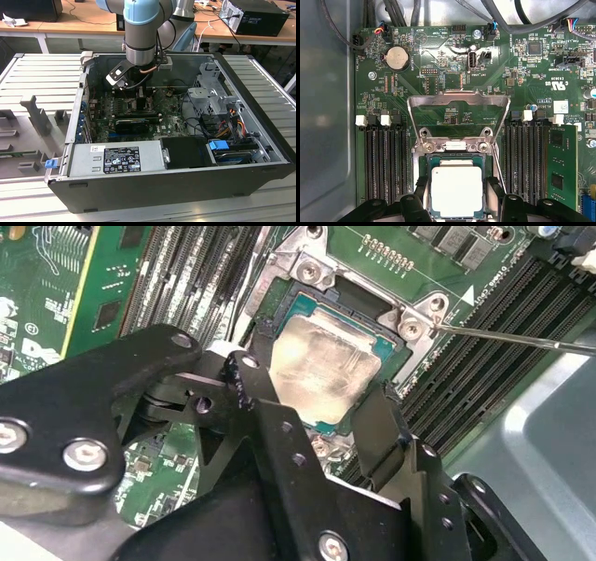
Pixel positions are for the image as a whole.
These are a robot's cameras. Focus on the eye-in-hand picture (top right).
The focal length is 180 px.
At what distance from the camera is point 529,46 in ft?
0.534

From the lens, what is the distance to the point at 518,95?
0.163m

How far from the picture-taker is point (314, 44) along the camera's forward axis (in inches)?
4.72

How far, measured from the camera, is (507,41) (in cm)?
16.4

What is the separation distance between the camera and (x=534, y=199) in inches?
6.27

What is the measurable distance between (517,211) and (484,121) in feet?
0.277

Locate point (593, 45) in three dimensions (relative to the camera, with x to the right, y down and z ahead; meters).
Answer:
(0.131, -0.060, 0.162)

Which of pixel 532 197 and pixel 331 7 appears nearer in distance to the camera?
pixel 331 7

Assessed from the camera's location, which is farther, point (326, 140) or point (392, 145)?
point (392, 145)

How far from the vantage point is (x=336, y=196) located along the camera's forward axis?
0.460ft

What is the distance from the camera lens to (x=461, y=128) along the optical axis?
16.3 cm

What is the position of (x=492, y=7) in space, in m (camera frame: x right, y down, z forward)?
(0.032, -0.073, 0.125)

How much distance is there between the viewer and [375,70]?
0.165 metres

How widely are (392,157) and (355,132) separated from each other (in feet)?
0.132

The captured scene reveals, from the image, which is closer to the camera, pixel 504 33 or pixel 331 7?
pixel 331 7

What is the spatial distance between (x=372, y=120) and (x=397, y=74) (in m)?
0.047

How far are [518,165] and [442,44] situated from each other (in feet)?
0.415

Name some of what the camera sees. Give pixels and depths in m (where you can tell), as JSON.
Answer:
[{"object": "green circuit board", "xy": [439, 69], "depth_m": 0.164}, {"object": "cpu cover", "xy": [457, 97]}]
